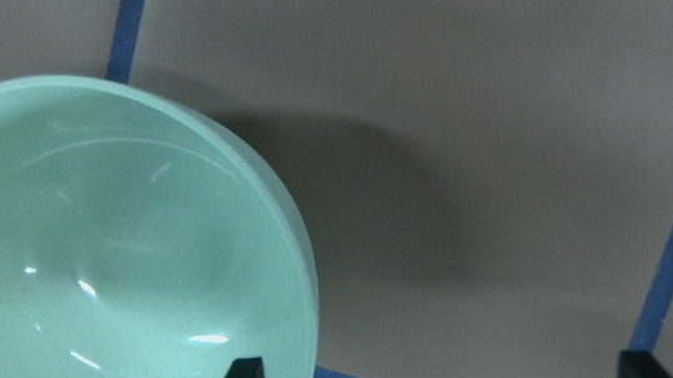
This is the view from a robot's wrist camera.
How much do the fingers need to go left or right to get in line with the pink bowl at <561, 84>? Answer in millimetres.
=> The camera can't see the pink bowl from here.
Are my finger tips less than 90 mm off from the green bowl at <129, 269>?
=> No.
